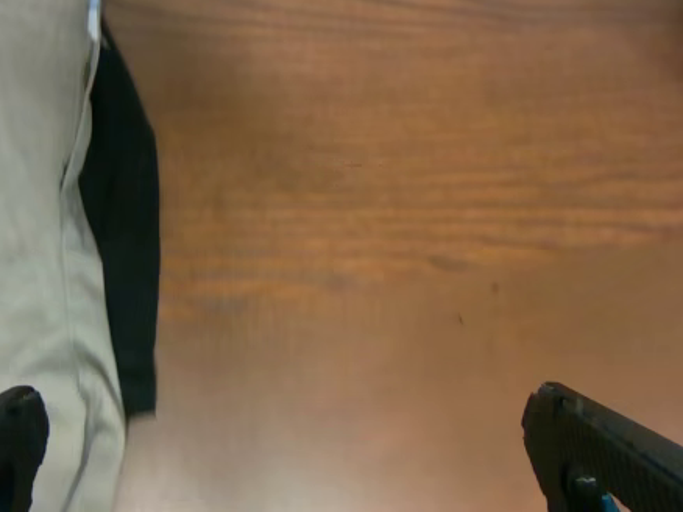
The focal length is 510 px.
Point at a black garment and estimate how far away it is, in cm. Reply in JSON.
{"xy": [119, 178], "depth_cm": 32.2}
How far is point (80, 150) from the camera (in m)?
0.311
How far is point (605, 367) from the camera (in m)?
0.377
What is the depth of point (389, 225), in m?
0.367
